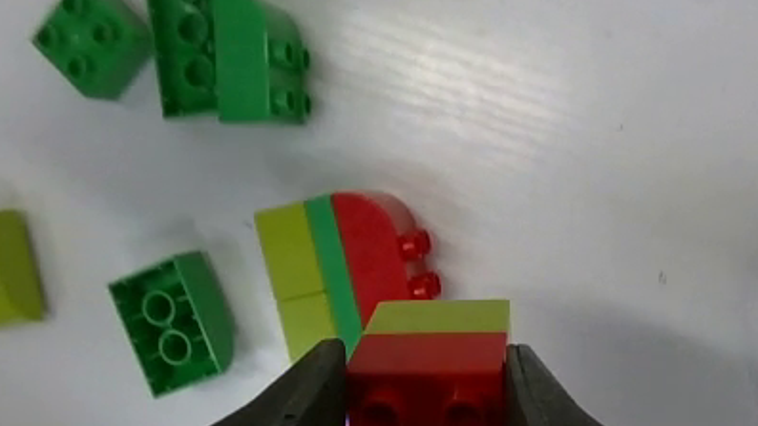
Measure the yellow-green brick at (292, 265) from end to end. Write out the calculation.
Actual size ≈ 3.1 cm
Edge pixels: (277, 209), (301, 297)
Size in pixels = √((301 − 277)² + (297 − 209)²) = 91 px
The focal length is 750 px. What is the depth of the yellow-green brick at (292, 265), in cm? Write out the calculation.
Distance = focal length × actual size ÷ size in pixels = 750 × 3.1 ÷ 91 = 25.5 cm
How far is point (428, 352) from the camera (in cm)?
15.1
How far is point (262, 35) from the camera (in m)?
0.247
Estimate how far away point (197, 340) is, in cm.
27.9
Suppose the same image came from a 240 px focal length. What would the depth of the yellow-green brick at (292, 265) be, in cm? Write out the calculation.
Distance = focal length × actual size ÷ size in pixels = 240 × 3.1 ÷ 91 = 8.2 cm
